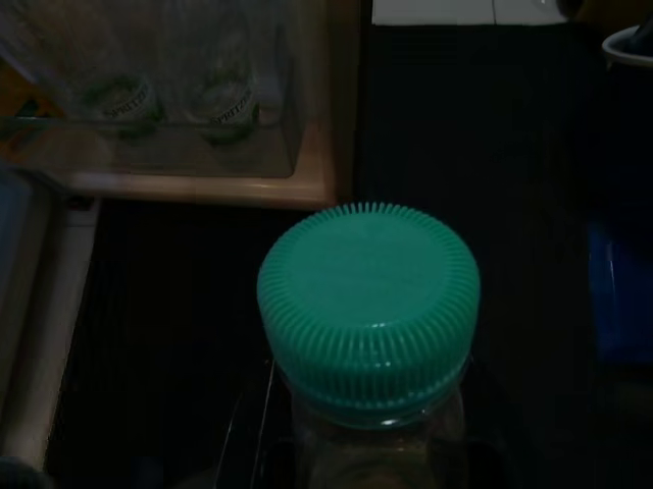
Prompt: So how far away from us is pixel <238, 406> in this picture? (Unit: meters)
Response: 0.074

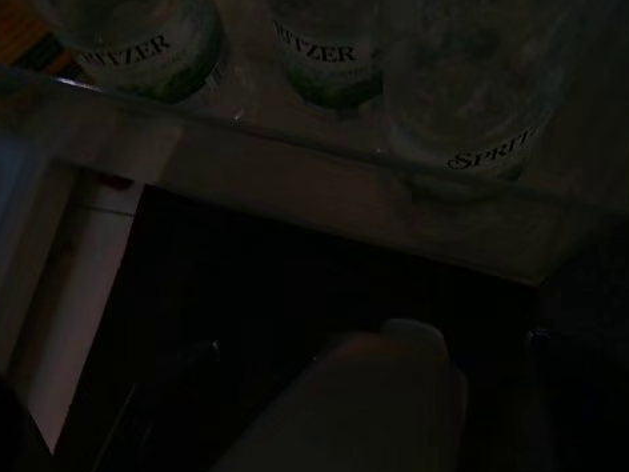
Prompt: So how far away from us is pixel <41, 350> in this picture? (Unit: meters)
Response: 0.385

